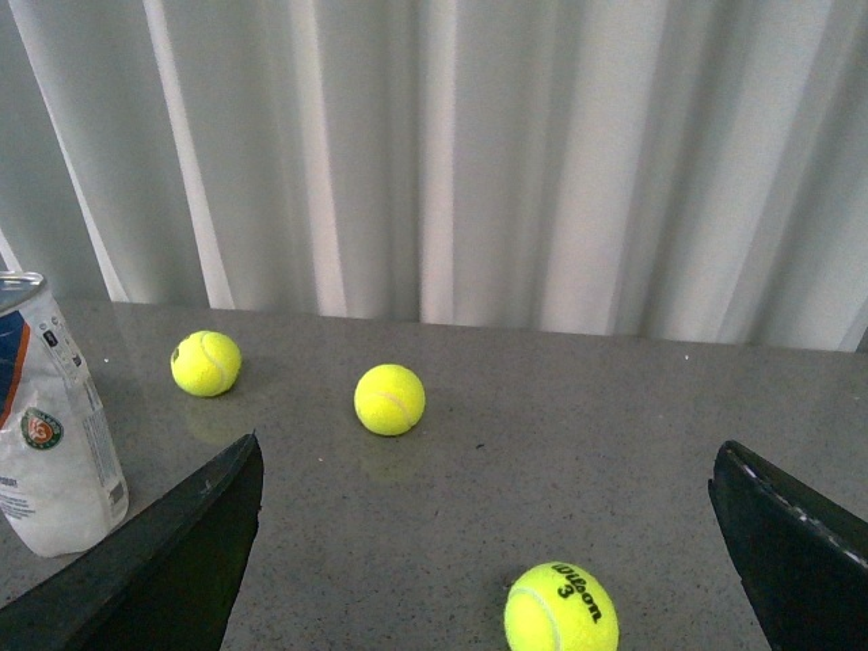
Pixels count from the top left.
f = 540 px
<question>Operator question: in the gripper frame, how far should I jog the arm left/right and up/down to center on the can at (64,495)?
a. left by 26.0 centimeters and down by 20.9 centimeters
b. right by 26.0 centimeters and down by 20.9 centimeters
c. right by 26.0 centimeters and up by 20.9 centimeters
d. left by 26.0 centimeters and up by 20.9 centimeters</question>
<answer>a</answer>
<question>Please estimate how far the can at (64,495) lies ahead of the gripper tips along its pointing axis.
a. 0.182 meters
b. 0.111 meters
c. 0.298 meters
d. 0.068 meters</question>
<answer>a</answer>
